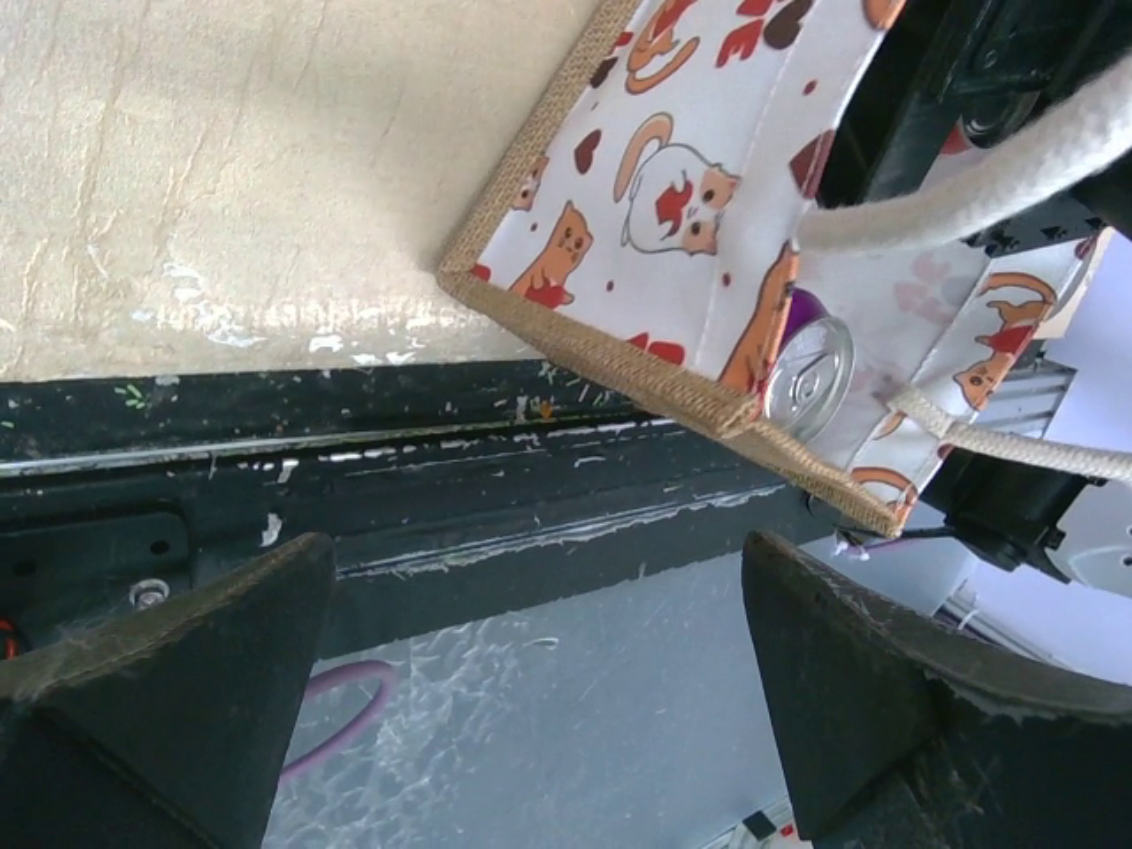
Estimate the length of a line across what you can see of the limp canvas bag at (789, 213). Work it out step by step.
Actual span: about 20.9 cm
Edge pixels: (549, 86), (1028, 339)
Apparent span = sqrt((1028 - 549)^2 + (339 - 86)^2) = 542 px
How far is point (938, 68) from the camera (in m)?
0.17
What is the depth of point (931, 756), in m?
0.07
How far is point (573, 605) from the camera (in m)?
0.41
